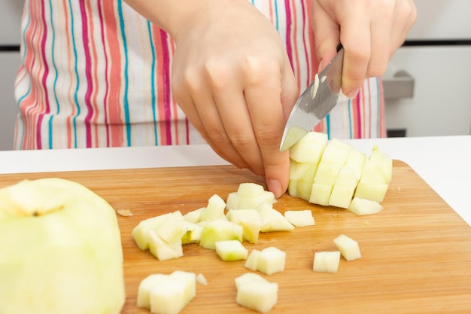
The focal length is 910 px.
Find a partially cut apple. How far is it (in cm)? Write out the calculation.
Location: (337, 172)
Endpoints: (290, 165), (390, 180)
Size in pixels = sqrt((390 - 290)**2 + (180 - 165)**2) = 101 px
Actual size ~ 6.9 cm
Depth = focal length * actual size / size in pixels = 910 * 6.9 / 101 = 62.2 cm
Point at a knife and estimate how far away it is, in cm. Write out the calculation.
Location: (314, 102)
Endpoints: (281, 150), (343, 49)
Size in pixels = sqrt((343 - 281)**2 + (150 - 49)**2) = 119 px
Actual size ~ 8.2 cm
Depth = focal length * actual size / size in pixels = 910 * 8.2 / 119 = 62.7 cm
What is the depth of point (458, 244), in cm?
56.3
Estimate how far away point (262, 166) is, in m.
0.634
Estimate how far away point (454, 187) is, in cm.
65.7
